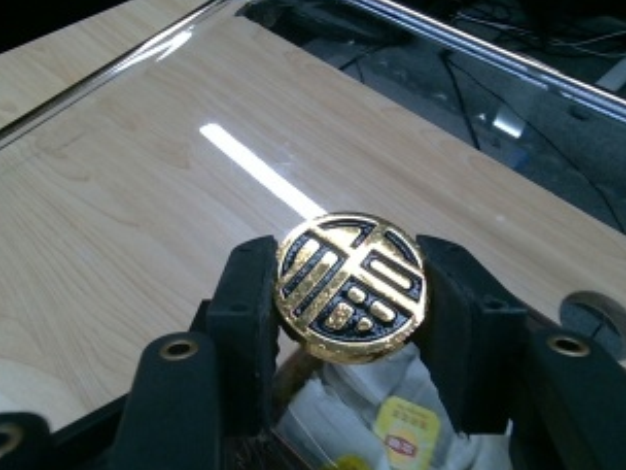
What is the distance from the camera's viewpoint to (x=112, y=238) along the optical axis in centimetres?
31.4

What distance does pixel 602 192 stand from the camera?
1261 millimetres

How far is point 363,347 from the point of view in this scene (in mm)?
84

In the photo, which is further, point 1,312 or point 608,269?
point 608,269

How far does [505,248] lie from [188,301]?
0.225 m

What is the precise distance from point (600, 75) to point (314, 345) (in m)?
1.865

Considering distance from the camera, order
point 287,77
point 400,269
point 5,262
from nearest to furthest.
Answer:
point 400,269 < point 5,262 < point 287,77

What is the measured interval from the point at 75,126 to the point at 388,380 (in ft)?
1.084

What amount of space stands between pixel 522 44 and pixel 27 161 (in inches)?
68.52

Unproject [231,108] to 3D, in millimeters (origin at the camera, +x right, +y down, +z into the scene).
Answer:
(-73, -113, 400)

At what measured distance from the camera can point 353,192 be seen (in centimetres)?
34.8

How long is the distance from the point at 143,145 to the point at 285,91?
13.8cm

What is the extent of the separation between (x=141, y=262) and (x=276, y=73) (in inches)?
9.16

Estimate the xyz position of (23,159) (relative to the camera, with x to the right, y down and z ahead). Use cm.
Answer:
(-23.2, -6.0, 35.3)

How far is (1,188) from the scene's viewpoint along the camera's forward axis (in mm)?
336

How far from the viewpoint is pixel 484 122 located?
55.71 inches

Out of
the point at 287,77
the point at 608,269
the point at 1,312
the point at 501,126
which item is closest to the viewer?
the point at 1,312

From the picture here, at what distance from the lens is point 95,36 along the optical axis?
45.7 centimetres

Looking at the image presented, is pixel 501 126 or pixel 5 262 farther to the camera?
pixel 501 126

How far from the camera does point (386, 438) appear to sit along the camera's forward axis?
207 mm

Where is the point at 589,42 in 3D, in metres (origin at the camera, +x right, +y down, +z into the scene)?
(1.022, -0.711, 1.662)

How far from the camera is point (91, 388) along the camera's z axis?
0.253m

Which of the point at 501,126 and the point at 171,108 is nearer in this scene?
the point at 171,108
